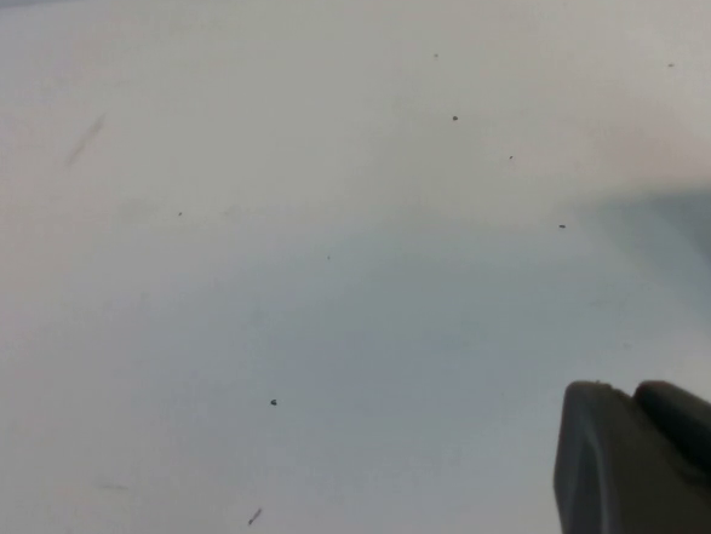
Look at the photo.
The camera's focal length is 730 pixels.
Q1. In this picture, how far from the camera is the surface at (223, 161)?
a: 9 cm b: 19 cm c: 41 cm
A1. c

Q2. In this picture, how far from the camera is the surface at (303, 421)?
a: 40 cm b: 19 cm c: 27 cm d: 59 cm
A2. c

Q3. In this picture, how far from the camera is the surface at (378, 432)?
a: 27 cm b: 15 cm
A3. a

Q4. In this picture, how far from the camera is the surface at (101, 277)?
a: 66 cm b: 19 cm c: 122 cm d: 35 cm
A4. d

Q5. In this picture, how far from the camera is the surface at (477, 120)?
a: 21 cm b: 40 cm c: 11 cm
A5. b

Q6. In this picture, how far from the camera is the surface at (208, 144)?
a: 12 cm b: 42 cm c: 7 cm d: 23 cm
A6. b

